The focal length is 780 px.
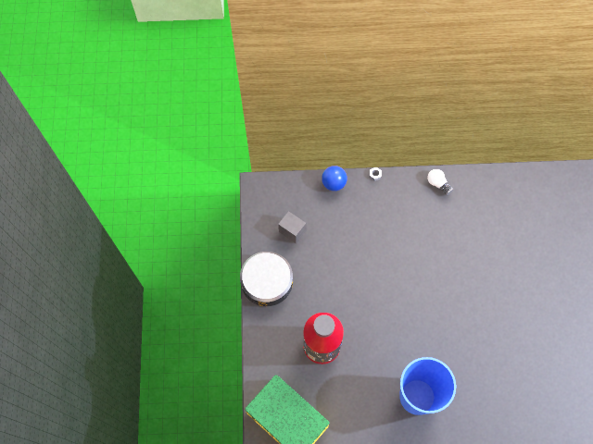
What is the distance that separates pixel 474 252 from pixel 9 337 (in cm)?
73.1

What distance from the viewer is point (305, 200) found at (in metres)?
1.327

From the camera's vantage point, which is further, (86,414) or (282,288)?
(86,414)

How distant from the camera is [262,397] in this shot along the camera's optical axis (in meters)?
1.166

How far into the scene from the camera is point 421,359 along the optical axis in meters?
1.115

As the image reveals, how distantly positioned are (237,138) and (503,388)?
3.822 ft

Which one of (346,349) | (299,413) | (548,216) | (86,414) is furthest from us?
(86,414)

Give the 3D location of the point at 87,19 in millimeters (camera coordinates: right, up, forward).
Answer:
(-617, 598, 2294)

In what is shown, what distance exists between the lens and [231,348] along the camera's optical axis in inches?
76.02

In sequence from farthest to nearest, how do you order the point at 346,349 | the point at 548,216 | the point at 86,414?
the point at 86,414 > the point at 548,216 > the point at 346,349

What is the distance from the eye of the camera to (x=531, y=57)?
155.5 centimetres

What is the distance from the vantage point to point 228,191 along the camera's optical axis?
82.15 inches

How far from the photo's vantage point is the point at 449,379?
3.666ft

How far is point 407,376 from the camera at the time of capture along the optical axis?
1.154 meters

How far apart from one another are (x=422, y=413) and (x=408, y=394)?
0.097 meters

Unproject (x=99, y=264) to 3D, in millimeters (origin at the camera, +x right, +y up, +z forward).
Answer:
(-392, -84, 1545)

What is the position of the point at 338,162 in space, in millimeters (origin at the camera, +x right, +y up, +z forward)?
(107, 151, 1968)

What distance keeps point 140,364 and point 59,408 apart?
2.175 feet

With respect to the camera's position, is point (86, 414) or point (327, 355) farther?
point (86, 414)

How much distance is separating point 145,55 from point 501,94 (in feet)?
3.493

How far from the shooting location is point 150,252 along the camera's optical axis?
202.5cm

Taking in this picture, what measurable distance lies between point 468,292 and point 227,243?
89.7 centimetres
